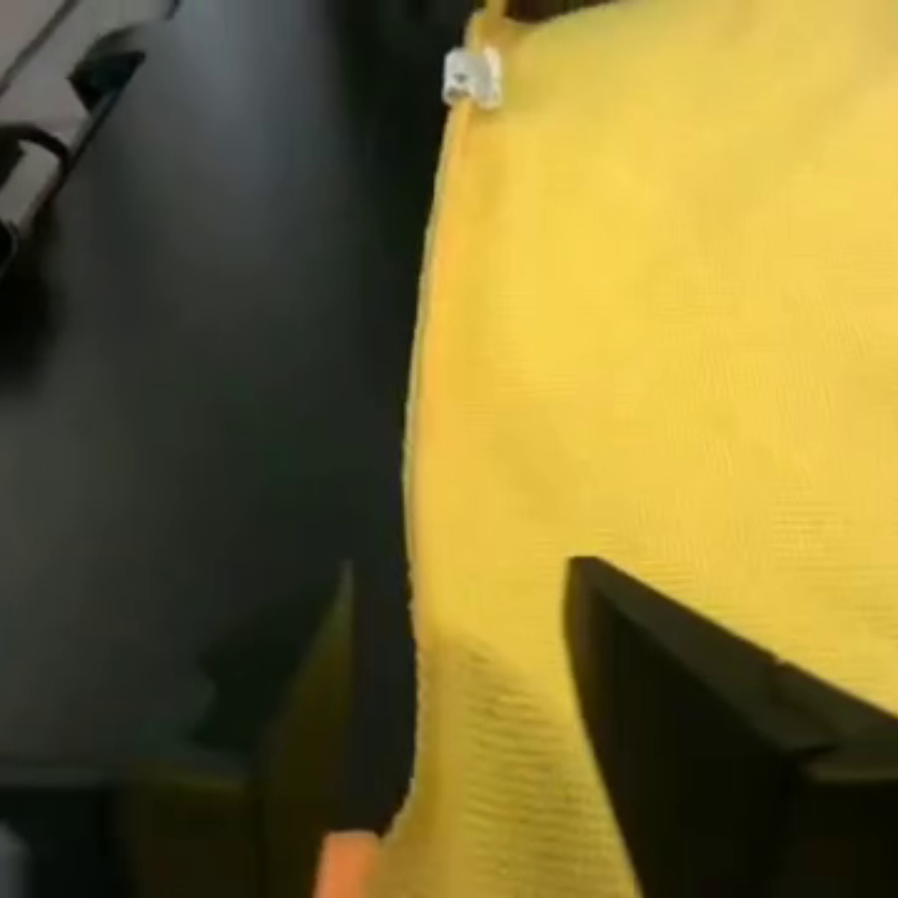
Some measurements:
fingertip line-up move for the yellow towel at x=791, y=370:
right 8 cm, up 1 cm
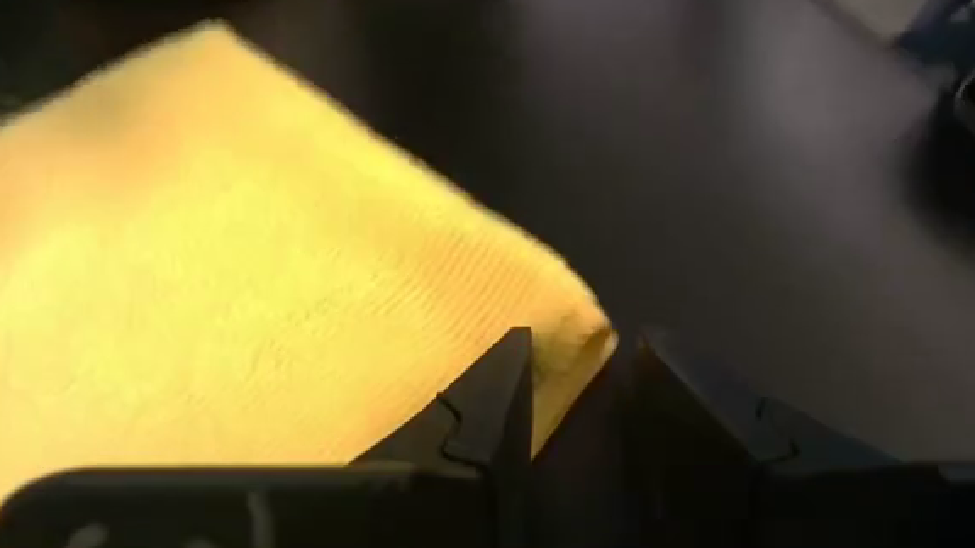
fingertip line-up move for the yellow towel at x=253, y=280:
left 7 cm, up 1 cm
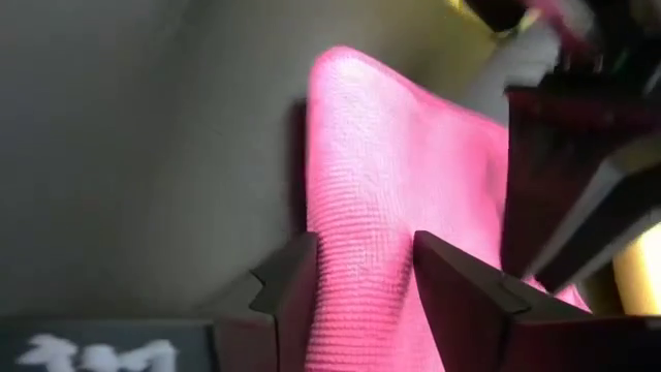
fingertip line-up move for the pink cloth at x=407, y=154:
right 2 cm, up 2 cm
